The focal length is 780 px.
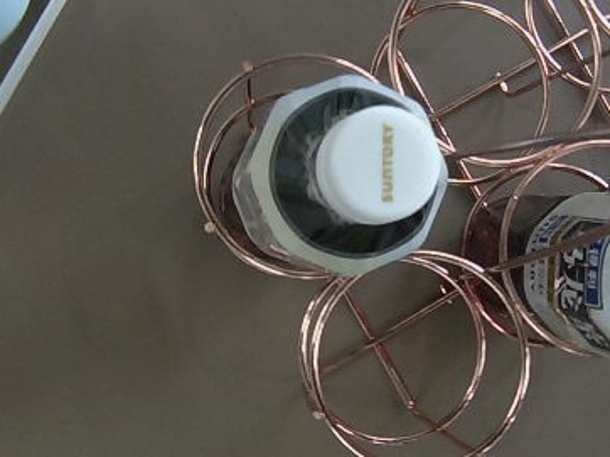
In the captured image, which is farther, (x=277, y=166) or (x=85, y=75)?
(x=85, y=75)

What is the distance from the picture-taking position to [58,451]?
0.427m

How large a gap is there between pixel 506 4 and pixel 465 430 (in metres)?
0.236

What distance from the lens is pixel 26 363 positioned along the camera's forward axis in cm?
43.0

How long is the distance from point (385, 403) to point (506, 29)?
0.216 m

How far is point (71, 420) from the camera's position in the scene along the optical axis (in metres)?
0.428

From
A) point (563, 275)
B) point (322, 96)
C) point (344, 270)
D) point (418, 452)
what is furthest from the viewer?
point (418, 452)

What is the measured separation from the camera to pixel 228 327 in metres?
0.428

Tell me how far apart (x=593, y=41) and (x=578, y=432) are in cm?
21.1

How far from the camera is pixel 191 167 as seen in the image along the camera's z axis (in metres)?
0.433

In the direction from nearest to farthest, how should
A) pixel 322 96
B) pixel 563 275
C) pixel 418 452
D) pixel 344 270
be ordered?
pixel 322 96 → pixel 344 270 → pixel 563 275 → pixel 418 452

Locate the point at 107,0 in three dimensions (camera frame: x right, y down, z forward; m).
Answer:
(-0.108, -0.124, 0.440)

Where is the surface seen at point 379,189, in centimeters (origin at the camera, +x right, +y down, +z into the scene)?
(2.0, -1.1, 21.3)

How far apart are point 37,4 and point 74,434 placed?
235 mm

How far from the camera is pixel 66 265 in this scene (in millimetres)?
432

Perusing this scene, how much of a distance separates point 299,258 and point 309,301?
0.166 m

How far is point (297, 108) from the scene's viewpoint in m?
0.234

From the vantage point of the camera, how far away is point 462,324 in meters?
0.423

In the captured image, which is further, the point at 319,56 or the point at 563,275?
the point at 319,56

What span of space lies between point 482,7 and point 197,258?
0.208m

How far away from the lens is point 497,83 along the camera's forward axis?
0.430 meters

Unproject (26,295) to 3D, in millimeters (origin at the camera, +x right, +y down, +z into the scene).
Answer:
(-151, 37, 431)
